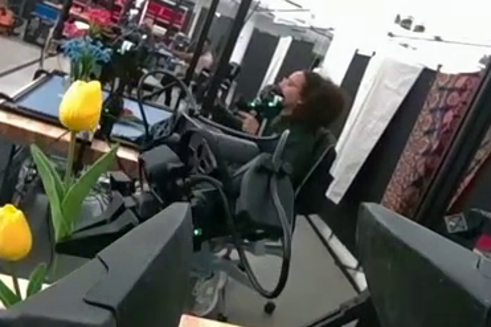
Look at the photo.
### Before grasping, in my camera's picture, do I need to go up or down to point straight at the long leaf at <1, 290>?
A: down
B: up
A

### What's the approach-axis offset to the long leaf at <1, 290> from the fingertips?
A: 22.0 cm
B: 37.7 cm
A

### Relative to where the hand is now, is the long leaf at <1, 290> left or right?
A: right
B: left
B

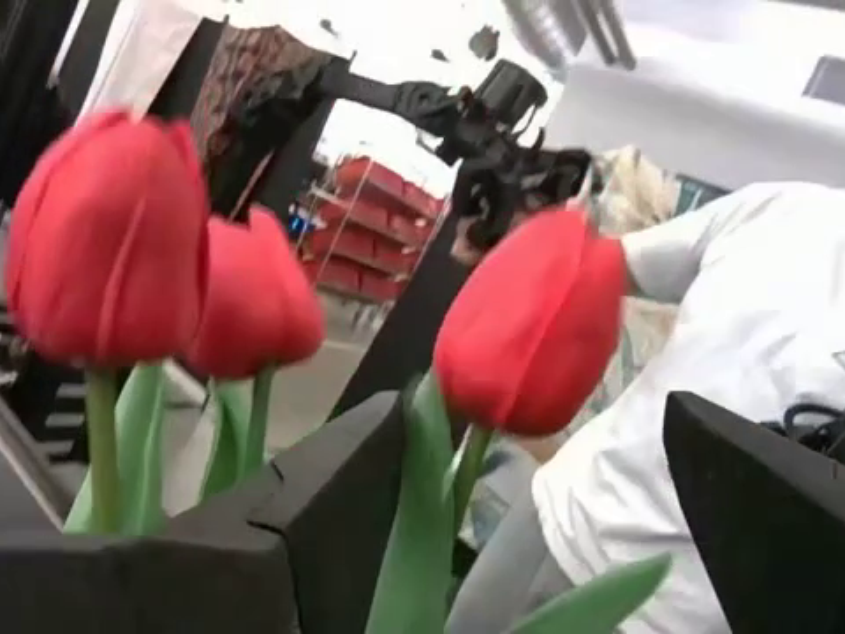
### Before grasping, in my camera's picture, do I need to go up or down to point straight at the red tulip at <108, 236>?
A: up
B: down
A

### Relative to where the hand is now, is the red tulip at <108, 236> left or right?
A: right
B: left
B

